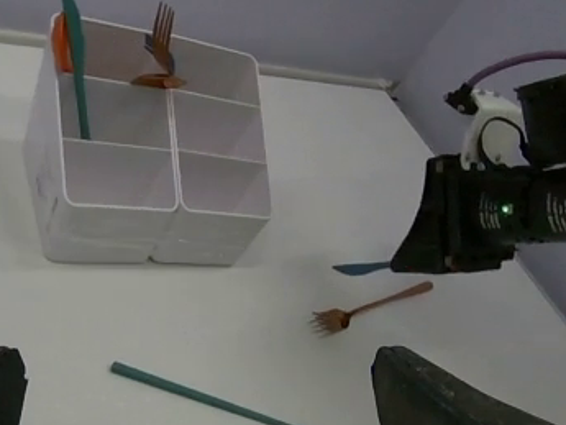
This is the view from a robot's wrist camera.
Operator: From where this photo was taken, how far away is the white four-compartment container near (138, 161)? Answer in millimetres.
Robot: That's 517 millimetres.
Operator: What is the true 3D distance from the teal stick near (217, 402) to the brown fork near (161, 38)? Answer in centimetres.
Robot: ~29.3 centimetres
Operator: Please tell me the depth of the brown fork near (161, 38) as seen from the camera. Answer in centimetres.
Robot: Around 52.4 centimetres.
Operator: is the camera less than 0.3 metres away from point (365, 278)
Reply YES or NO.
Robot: NO
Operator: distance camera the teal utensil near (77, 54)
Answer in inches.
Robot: Its depth is about 19.6 inches.
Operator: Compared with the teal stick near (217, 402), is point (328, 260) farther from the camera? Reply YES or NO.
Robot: YES
